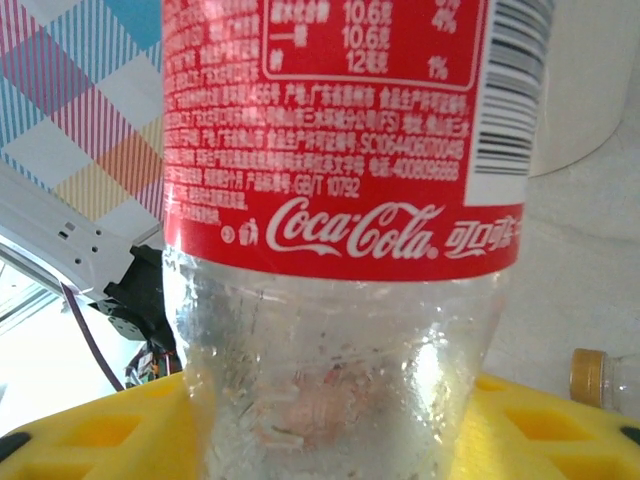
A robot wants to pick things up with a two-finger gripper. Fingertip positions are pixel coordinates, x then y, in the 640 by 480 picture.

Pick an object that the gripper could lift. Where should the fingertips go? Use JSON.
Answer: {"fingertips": [[553, 377], [623, 392]]}

